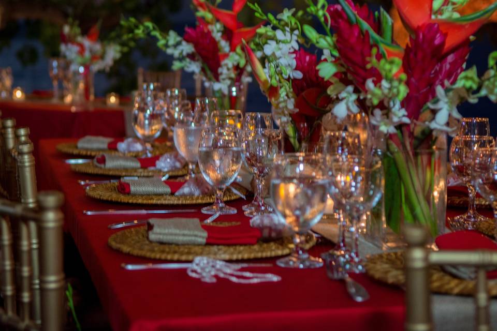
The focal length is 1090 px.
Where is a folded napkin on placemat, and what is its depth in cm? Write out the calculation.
Location: (199, 232)
Edges: (147, 228), (260, 237)
Apparent size = sqrt((260 - 147)^2 + (237 - 228)^2) = 113 px
True size ≈ 17.8 cm
Distance = focal length * true size / apparent size = 1090 * 17.8 / 113 = 171.7 cm
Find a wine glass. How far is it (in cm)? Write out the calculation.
Location: (341, 150)
Edges: (340, 131), (344, 262)
Apparent size = sqrt((344 - 340)^2 + (262 - 131)^2) = 131 px
True size ≈ 21.6 cm
Distance = focal length * true size / apparent size = 1090 * 21.6 / 131 = 179.7 cm
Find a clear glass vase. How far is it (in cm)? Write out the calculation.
Location: (416, 186)
Edges: (400, 236), (432, 137)
Apparent size = sqrt((432 - 400)^2 + (236 - 137)^2) = 104 px
True size ≈ 16.9 cm
Distance = focal length * true size / apparent size = 1090 * 16.9 / 104 = 177.1 cm
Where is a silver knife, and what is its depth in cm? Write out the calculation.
Location: (178, 266)
Edges: (120, 266), (272, 265)
Apparent size = sqrt((272 - 120)^2 + (266 - 265)^2) = 152 px
True size ≈ 22.6 cm
Distance = focal length * true size / apparent size = 1090 * 22.6 / 152 = 162.1 cm
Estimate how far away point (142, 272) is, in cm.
161.5
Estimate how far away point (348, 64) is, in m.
1.743
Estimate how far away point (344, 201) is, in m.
1.673
